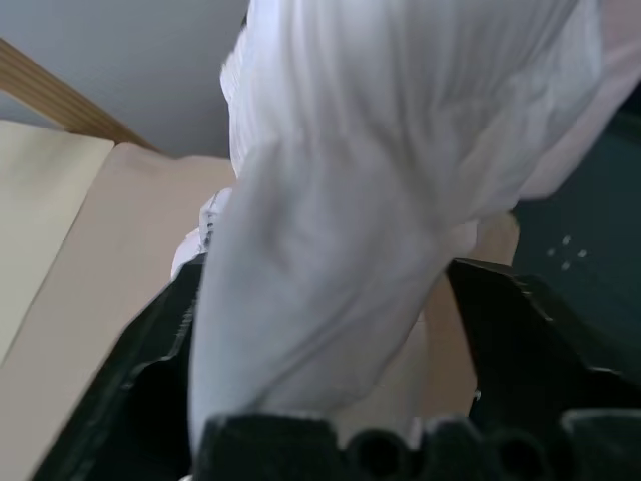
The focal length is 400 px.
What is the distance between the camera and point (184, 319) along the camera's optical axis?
67mm

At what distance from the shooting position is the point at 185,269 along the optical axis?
0.251 ft

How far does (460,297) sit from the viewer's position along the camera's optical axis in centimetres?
9.6

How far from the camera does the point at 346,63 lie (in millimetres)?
66

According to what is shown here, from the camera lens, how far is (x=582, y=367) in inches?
2.40

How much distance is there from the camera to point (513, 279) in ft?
0.251

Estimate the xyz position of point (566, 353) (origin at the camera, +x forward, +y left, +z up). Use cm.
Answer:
(6.3, -4.0, -1.8)

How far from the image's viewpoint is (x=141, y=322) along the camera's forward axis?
0.220ft

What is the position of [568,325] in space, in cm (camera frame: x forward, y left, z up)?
(6.6, -4.2, -1.4)

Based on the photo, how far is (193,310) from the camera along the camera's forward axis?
6.8 cm

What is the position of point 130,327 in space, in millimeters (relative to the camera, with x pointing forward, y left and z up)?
(67, 32, -15)

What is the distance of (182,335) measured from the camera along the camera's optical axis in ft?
0.210
